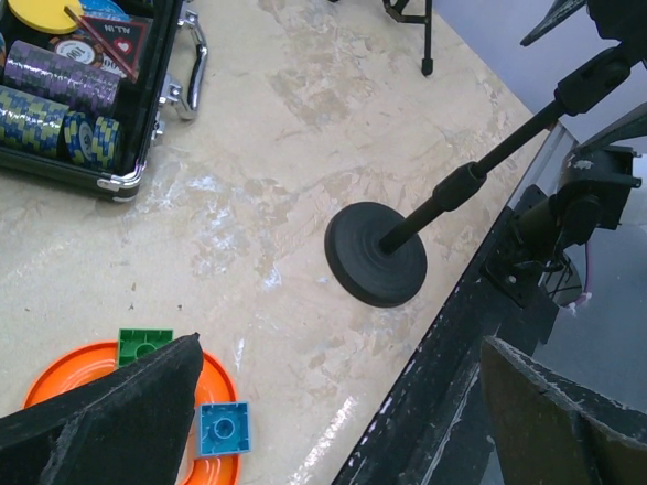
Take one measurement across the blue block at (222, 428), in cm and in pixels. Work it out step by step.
Actual size ≈ 3.2 cm
Edge pixels: (221, 403), (224, 455)
Size in the image = √((224 − 221)² + (455 − 403)²) = 52 px
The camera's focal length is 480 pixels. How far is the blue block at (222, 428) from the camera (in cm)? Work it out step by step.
Distance = focal length × actual size / size in the image = 480 × 3.2 / 52 = 29.5 cm
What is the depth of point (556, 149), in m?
0.742
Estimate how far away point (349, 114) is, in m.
0.538
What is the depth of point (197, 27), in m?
0.440
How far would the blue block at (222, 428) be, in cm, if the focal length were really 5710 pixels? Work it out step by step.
Distance = focal length × actual size / size in the image = 5710 × 3.2 / 52 = 351.4 cm
